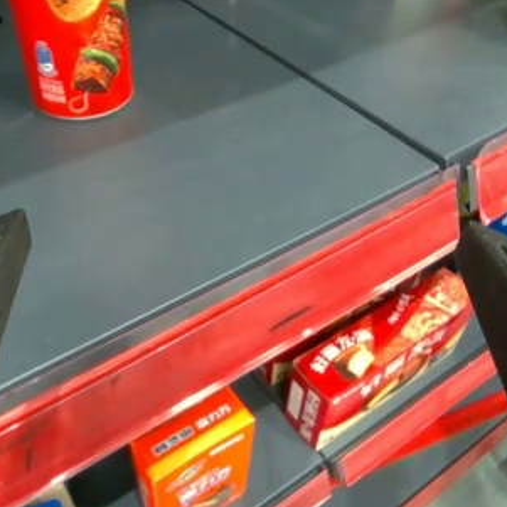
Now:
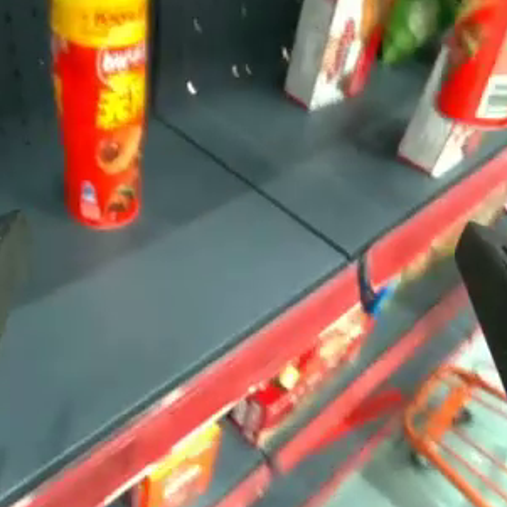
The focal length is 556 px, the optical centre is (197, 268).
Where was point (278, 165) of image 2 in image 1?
[343, 49]
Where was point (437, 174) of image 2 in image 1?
out of view
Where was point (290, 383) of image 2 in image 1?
[361, 368]
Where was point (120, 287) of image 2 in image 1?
[73, 191]
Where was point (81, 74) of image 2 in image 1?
out of view
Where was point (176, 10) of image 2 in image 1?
out of view
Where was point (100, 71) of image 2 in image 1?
out of view
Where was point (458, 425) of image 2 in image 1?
out of view
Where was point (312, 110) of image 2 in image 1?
out of view
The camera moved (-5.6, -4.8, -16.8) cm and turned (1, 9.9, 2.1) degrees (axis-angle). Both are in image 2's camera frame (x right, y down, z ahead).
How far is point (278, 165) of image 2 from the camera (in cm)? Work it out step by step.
In image 1: (343, 49)
Lens distortion: small
With the camera's turn undone = (343, 49) rotated by (-1, -9.9, -2.1) degrees = (236, 63)
Parallax in y = 63 − 165 = -102 px
Pixels from centre = 63 − 268 = -205 px
Depth = (focal length × move down − pixels from centre × move ahead) / parallax = (556 × (-4.8) − (-205) × (-16.8)) / (-102) = (-2668.8 − 3444) / (-102) = -6112.8 / (-102) = 59.9 cm
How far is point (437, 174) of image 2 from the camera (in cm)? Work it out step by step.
In image 1: out of view, so can't triangulate
Estimated depth ≈ 61.9 cm
